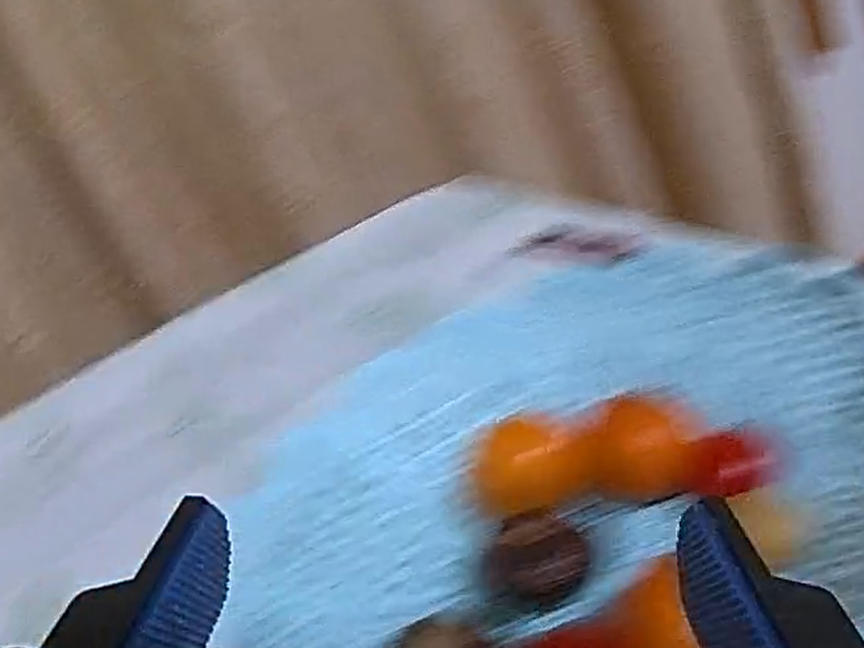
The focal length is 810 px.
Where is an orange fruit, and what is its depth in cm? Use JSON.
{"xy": [531, 461], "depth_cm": 25.6}
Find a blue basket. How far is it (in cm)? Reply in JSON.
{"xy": [362, 532], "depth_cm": 27.3}
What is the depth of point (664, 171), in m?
1.002
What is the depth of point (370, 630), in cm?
23.9
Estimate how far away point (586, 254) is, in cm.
45.5
